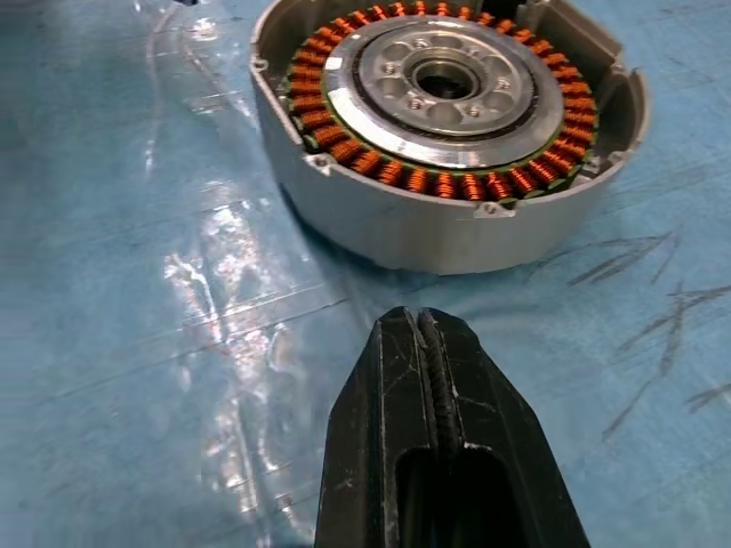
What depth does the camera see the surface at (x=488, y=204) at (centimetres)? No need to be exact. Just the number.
9
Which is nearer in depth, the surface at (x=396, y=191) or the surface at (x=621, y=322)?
surface at (x=396, y=191)
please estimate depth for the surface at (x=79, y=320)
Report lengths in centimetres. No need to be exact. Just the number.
10
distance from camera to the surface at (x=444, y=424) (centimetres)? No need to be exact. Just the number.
6
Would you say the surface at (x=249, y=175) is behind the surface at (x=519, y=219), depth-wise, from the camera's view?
yes
